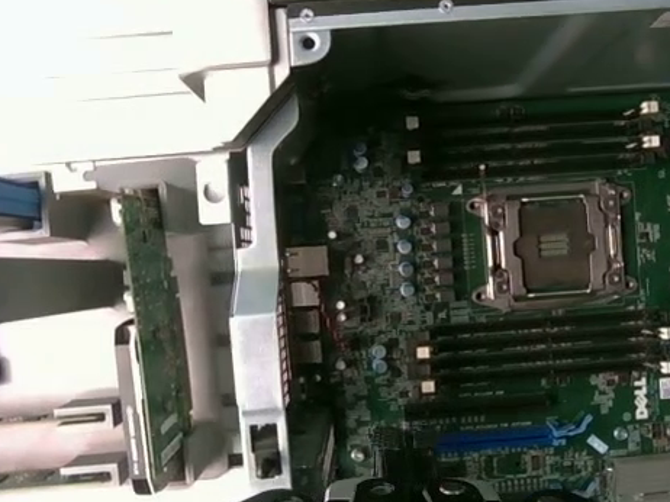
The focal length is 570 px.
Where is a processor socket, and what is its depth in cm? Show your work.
Position in the image: (554, 248)
Endpoints: (486, 250), (620, 241)
Span in pixels = √((620 − 486)² + (250 − 241)²) = 134 px
Physical span ≈ 8.4 cm
Distance from the camera = focal length × physical span ÷ span in pixels = 570 × 8.4 ÷ 134 = 35.7 cm
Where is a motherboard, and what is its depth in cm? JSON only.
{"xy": [531, 285], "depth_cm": 35.4}
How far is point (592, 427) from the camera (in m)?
0.359
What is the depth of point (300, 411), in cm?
33.3
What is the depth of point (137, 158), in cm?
24.2
